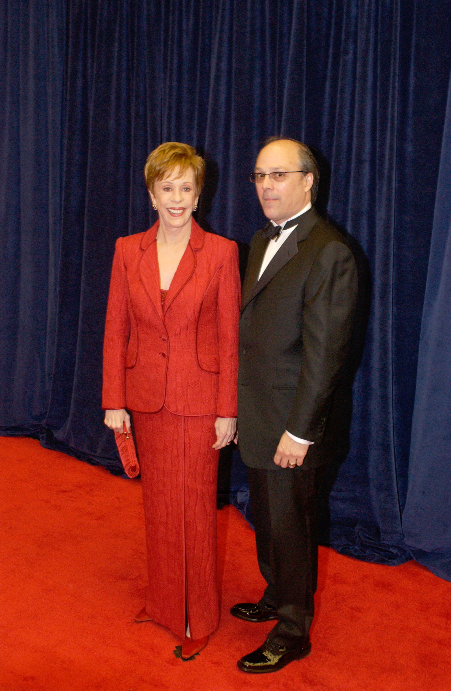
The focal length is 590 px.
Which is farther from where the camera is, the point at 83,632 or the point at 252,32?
the point at 252,32

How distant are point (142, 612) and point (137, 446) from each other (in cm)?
65

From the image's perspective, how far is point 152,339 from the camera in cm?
192

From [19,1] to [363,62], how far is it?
2.75 m

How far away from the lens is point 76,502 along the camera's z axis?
126 inches

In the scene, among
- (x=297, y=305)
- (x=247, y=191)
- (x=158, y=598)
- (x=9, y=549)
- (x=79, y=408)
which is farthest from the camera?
(x=79, y=408)

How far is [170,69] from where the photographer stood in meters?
3.42

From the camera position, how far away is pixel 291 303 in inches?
69.1

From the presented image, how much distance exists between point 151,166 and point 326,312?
2.37 ft

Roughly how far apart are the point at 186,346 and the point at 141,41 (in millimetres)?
2484

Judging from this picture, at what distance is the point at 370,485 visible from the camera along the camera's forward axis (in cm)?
285

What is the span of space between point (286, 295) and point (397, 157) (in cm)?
134

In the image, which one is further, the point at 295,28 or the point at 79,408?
the point at 79,408

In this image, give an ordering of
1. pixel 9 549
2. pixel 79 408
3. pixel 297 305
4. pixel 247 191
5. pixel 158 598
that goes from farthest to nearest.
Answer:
pixel 79 408 → pixel 247 191 → pixel 9 549 → pixel 158 598 → pixel 297 305

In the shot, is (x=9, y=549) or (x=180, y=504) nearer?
(x=180, y=504)

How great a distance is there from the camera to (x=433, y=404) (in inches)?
104

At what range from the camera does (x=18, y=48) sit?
420cm

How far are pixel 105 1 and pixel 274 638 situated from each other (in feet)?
11.9

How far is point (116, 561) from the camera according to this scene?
2605 millimetres

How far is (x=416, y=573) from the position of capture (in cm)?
265

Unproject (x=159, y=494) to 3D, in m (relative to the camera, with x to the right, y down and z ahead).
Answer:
(-0.23, 0.51, 2.02)

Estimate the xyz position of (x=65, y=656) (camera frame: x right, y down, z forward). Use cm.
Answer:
(-53, 104, 198)

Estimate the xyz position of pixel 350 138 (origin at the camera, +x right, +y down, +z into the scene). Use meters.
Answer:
(0.59, -0.99, 2.82)
